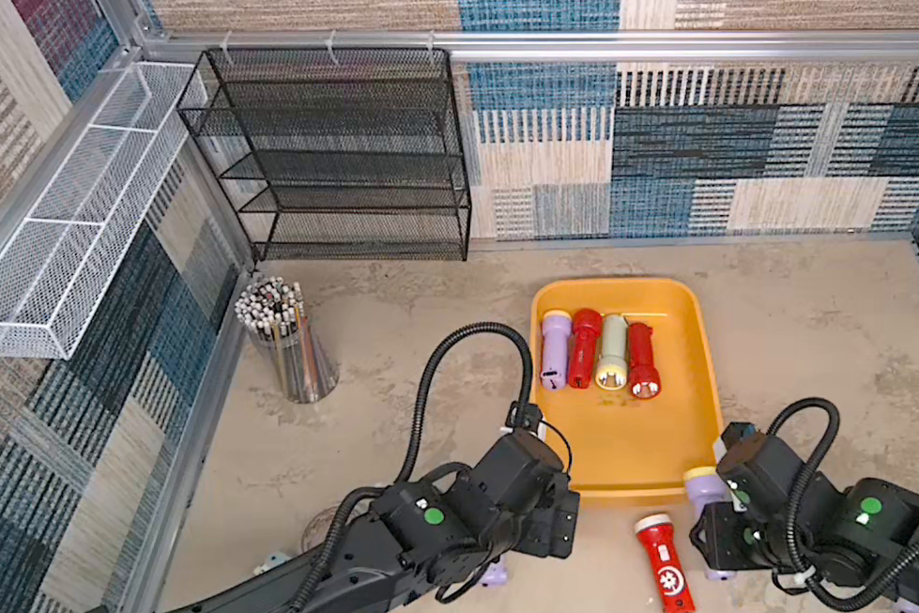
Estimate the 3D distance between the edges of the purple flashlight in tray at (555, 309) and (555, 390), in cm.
13.1
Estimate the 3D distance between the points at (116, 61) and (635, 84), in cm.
69.2
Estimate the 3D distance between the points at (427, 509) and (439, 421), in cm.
45.0
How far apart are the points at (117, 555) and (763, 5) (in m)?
1.10
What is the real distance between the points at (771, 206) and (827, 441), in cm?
67.3
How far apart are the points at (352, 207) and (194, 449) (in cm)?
43.9
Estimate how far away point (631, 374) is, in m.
1.01
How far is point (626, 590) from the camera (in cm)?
85.8
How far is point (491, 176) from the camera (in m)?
1.17
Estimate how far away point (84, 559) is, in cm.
84.3
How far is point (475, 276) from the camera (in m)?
1.19
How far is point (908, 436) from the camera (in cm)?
98.9
